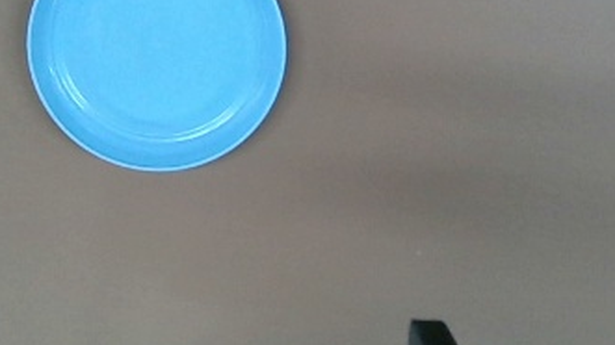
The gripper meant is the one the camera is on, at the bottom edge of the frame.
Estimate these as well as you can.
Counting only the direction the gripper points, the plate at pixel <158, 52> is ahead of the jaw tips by 41 centimetres.
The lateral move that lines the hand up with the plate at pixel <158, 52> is 6 centimetres to the left.
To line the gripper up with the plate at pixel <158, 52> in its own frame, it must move 3 centimetres up.
